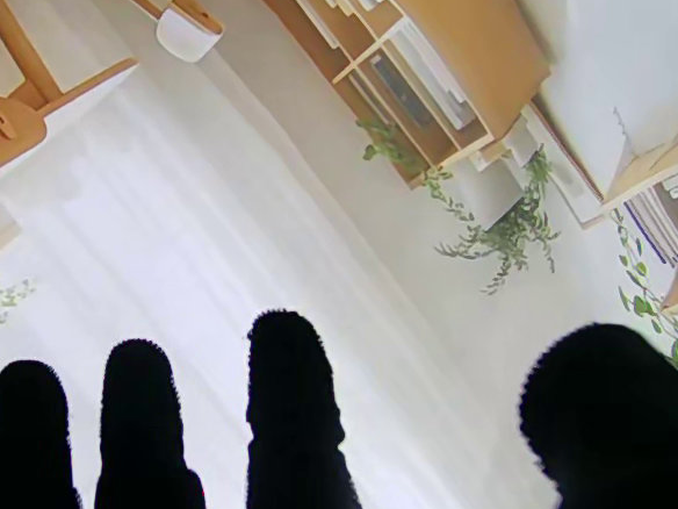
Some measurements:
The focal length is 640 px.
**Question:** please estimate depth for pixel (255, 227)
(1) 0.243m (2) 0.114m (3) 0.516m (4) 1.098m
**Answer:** 3

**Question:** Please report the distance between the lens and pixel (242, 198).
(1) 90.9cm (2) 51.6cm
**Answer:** 2

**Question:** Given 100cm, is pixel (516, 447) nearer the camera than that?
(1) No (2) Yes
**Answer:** 2

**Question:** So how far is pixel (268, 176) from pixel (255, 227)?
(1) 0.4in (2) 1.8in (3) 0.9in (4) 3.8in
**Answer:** 2

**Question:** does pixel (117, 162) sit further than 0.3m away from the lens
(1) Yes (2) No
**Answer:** 1

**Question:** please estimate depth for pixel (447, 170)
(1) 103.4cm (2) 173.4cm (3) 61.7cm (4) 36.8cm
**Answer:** 3

